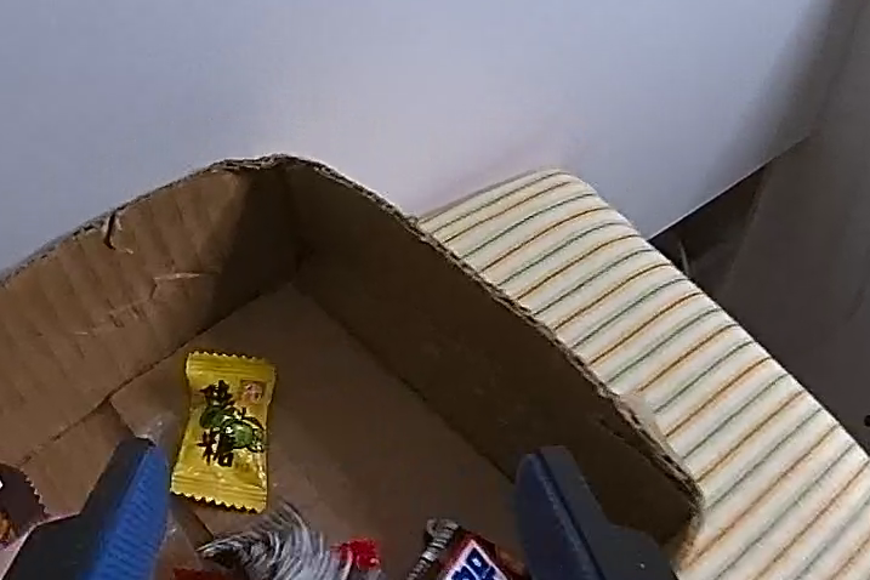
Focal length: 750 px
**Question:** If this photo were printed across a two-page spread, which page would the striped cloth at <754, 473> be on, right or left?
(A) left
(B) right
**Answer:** (B) right

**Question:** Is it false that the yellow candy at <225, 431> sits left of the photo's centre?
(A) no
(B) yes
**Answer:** (A) no

